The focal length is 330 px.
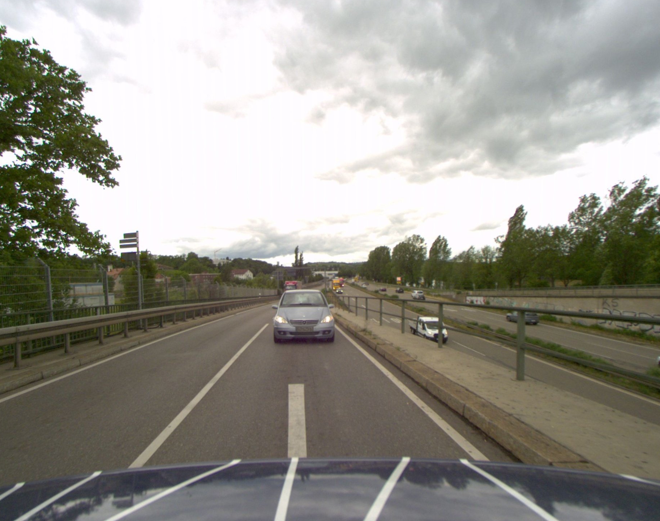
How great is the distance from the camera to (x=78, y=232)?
1261cm

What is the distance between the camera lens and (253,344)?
971cm

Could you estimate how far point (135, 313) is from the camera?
1126cm

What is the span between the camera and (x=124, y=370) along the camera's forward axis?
21.2 feet

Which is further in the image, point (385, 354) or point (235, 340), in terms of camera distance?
point (235, 340)

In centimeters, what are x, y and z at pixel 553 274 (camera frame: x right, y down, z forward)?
(3893, 292, 6327)

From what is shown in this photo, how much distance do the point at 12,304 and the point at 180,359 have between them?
16.8 feet

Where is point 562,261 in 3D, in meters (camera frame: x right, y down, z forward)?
(37.18, 0.53, 58.32)

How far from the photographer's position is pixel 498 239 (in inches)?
2920

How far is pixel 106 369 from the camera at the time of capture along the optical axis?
658 cm

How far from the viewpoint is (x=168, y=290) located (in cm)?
1497

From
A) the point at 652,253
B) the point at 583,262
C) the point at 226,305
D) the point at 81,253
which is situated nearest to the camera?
the point at 81,253

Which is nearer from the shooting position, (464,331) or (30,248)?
(30,248)

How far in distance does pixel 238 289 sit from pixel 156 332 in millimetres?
20355

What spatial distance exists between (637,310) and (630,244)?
60.3 ft

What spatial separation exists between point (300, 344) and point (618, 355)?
3180 centimetres

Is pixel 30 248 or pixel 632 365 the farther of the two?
pixel 632 365

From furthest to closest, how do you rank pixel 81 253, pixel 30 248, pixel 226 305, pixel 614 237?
pixel 614 237 → pixel 226 305 → pixel 81 253 → pixel 30 248

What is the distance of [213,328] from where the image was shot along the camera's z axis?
1417 centimetres

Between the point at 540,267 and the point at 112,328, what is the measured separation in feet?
215

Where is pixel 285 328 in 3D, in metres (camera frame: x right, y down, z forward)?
(-1.31, 1.91, 8.86)

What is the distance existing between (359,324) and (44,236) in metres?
12.4

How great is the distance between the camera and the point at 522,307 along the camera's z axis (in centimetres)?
5462
